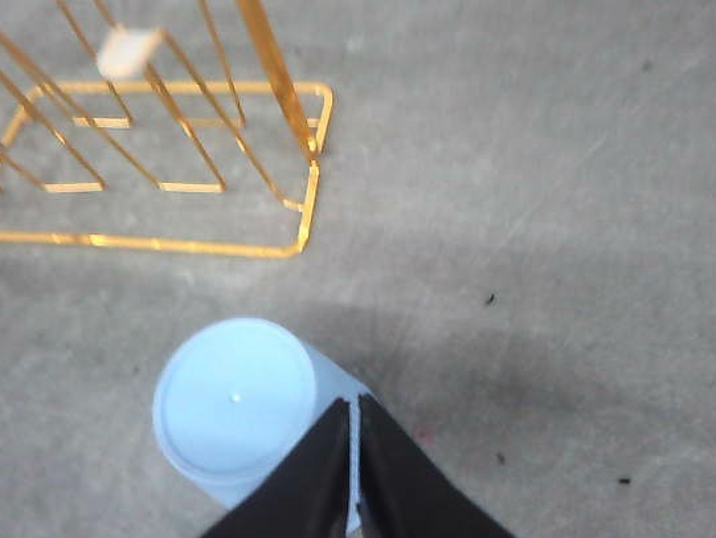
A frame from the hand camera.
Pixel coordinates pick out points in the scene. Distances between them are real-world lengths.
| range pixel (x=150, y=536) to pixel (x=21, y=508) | 3 in |
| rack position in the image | (x=144, y=171) |
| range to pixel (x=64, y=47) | 18 in |
